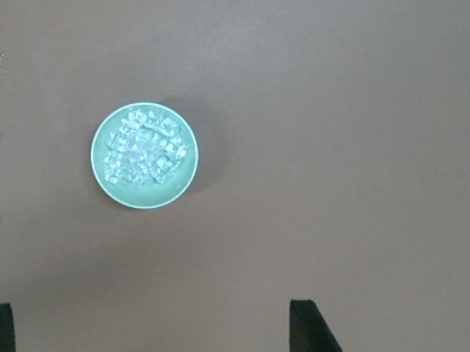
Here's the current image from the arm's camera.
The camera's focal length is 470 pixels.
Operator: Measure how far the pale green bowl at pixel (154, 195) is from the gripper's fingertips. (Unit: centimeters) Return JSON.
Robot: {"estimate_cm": 44.7}
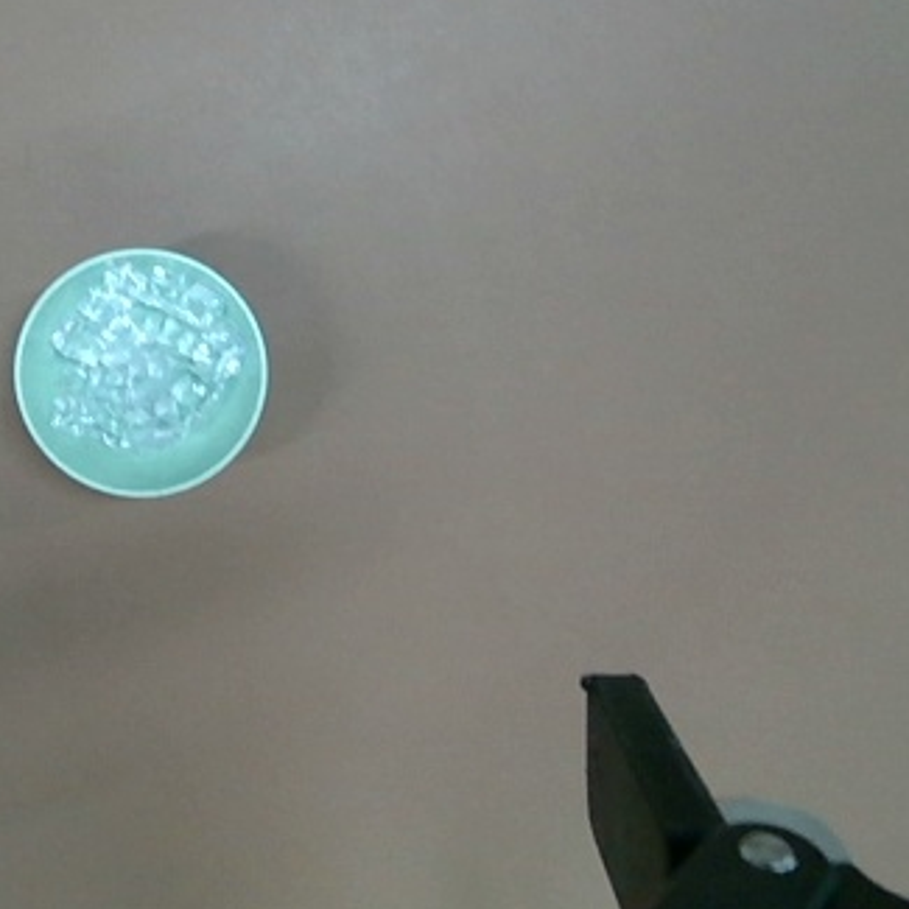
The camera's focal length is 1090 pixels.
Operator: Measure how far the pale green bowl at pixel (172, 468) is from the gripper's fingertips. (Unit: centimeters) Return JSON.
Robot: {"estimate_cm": 44.8}
